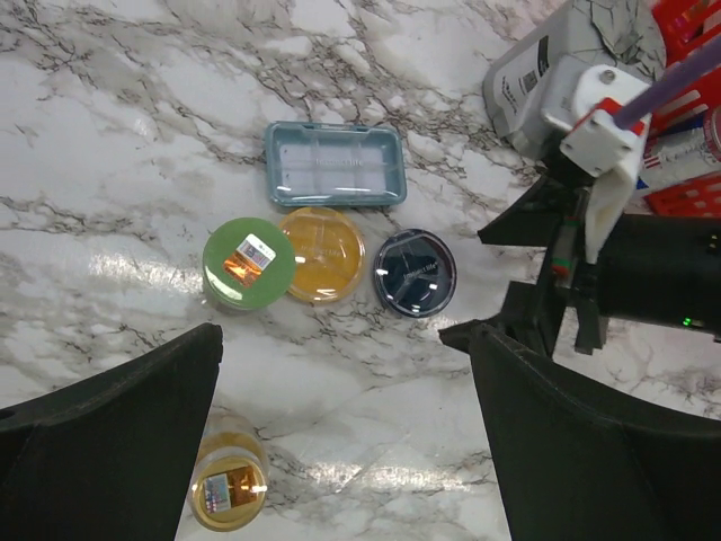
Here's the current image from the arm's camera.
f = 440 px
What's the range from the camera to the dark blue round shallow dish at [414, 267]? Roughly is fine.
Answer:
That's 365 mm.
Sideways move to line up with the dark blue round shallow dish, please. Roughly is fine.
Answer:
Looks like 48 mm right.
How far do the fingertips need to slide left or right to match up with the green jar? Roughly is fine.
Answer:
Estimate: 54 mm left.
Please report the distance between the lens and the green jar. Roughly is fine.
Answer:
Roughly 235 mm from the viewpoint.
